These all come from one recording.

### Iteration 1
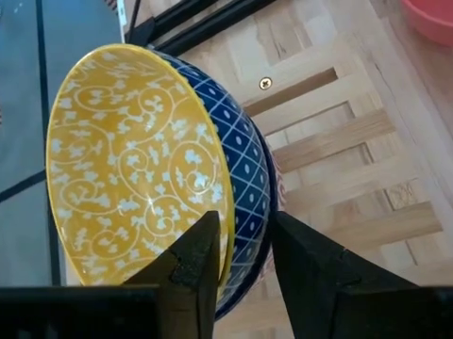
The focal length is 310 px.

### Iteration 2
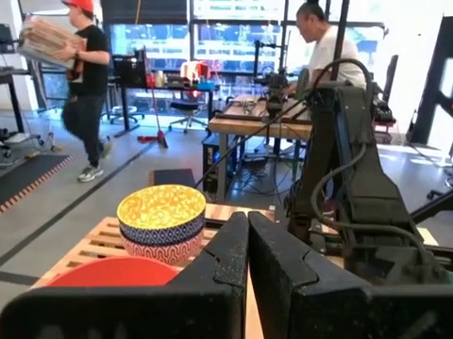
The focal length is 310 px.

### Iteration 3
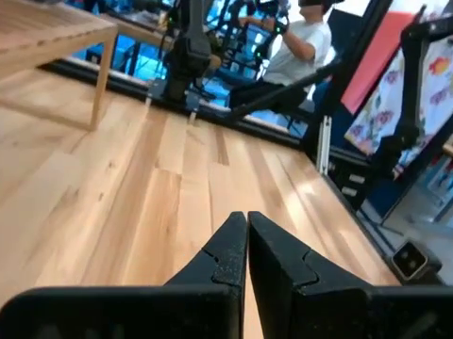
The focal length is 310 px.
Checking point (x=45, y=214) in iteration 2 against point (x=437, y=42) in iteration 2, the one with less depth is point (x=45, y=214) in iteration 2.
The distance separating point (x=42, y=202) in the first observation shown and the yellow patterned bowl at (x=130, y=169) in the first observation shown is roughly 1.91 m.
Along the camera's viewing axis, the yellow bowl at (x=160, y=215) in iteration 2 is 0.45 m out.
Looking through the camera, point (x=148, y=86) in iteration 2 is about 4.06 m away.
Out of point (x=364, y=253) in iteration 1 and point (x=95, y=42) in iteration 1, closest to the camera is point (x=364, y=253) in iteration 1.
